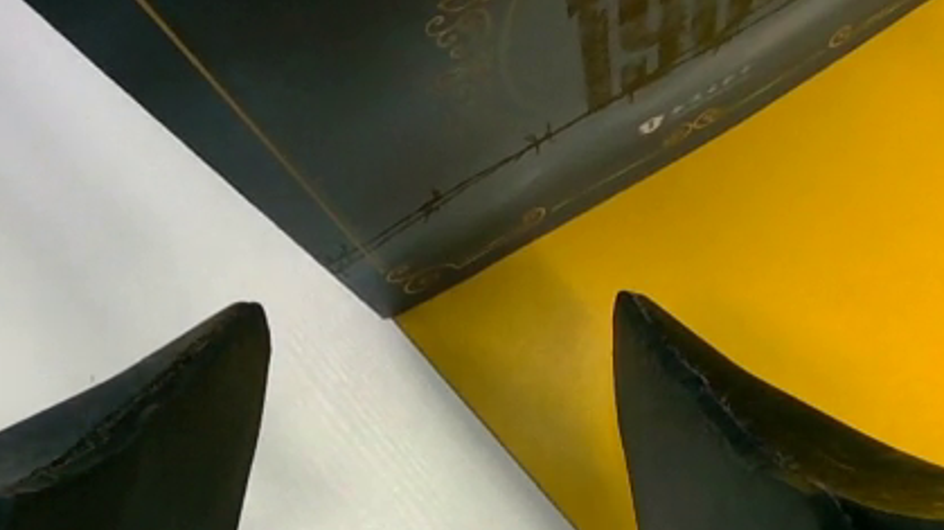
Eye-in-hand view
Q1. Pushing the yellow board at (915, 217) rightward: does that bring it nearer the image centre?
[a] yes [b] no
A1. b

Q2. Would turning the camera left swing it away from or toward the yellow board at (915, 217)?
[a] toward [b] away from
A2. b

